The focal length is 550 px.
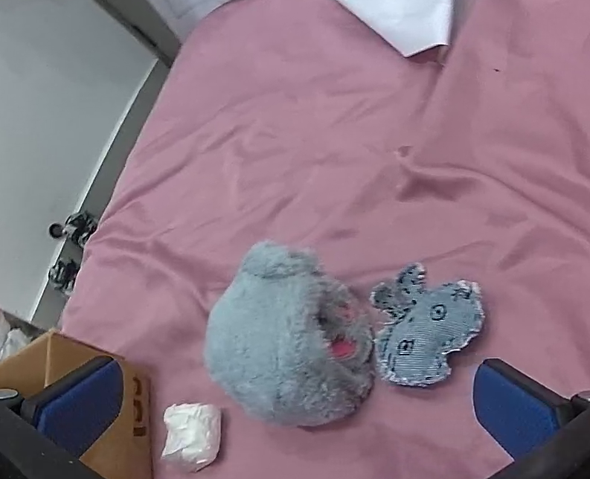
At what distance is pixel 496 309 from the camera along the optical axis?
26.7cm

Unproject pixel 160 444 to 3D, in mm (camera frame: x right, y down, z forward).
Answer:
(-97, 148, 373)

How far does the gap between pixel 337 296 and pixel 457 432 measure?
0.097 meters

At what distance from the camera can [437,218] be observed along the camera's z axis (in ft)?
1.044

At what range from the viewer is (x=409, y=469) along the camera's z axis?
255mm

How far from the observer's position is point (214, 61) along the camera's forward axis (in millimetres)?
575

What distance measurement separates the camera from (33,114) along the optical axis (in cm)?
136.3

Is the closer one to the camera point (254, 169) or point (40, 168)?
point (254, 169)

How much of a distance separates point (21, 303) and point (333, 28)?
48.80 inches

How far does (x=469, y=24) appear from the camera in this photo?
356 mm

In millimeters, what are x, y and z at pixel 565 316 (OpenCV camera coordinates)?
(128, 37, 241)

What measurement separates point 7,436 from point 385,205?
29.7 centimetres

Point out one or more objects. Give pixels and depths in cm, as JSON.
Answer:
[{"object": "plush", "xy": [282, 341], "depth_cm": 26.3}, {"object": "wad", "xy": [194, 435], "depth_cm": 32.8}]

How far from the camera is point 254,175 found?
44.4 cm

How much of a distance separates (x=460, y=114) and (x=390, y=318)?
0.455 ft

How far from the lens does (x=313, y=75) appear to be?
45.7 cm

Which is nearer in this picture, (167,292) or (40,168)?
(167,292)

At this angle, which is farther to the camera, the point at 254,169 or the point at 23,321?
the point at 23,321
